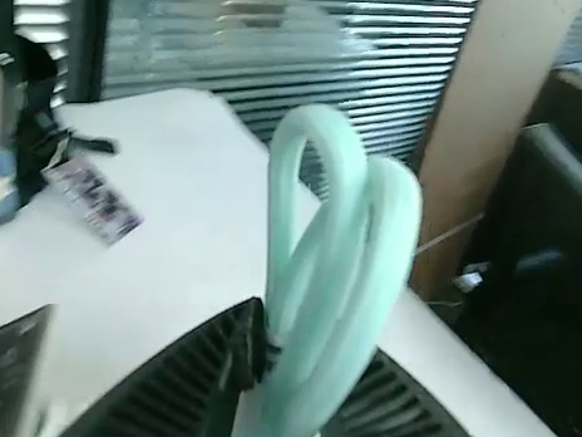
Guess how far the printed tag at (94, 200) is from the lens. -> The depth at the printed tag at (94, 200) is 58.2 centimeters.
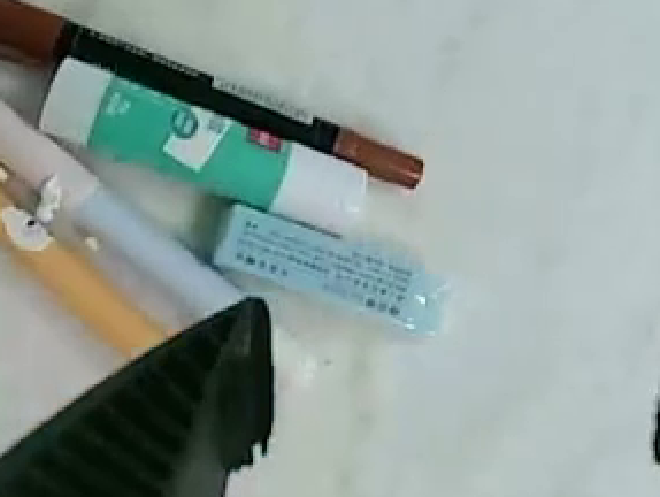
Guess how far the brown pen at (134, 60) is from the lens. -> The depth at the brown pen at (134, 60) is 25.4 centimeters.
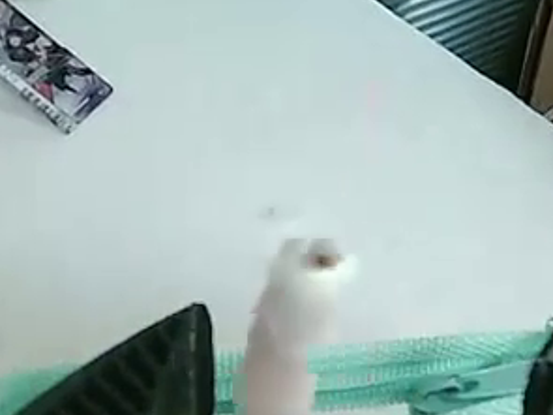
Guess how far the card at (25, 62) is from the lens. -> The depth at the card at (25, 62) is 51.7 centimeters.
